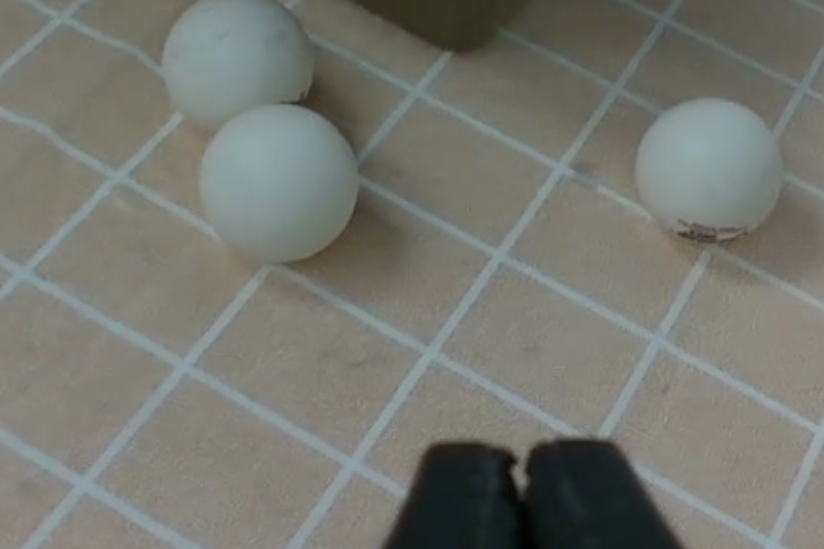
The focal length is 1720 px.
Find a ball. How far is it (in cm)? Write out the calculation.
Pixel: (711, 160)
Edge pixels: (635, 170), (781, 170)
Apparent size = 781 - 635 = 146 px
True size: about 3.9 cm
Depth = focal length * true size / apparent size = 1720 * 3.9 / 146 = 45.9 cm
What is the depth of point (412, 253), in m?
0.46
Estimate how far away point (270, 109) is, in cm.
43.3
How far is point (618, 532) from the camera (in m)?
0.10
